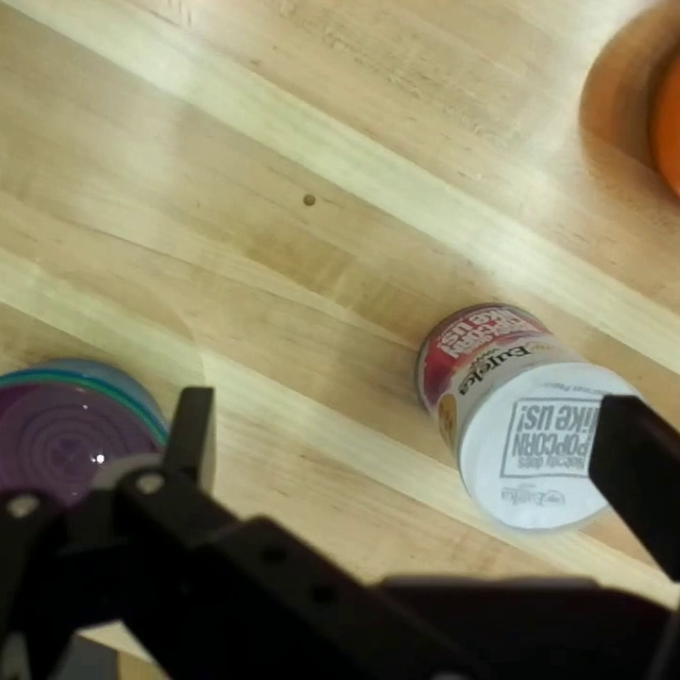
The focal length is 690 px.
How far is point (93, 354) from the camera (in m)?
0.363
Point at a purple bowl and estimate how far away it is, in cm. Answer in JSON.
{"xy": [28, 437], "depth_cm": 35.1}
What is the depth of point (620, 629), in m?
0.086
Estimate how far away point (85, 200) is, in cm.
33.7
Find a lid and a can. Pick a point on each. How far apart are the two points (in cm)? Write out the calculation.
Lid: pixel (528, 433), depth: about 28.1 cm
Can: pixel (511, 390), depth: about 27.4 cm
Difference across the image: about 2.0 cm
Depth difference = 28.1 - 27.4 = 0.7 cm
Distance = sqrt(difference across the image^2 + depth difference^2) = sqrt(2.0^2 + 0.7^2) = 2.1 cm
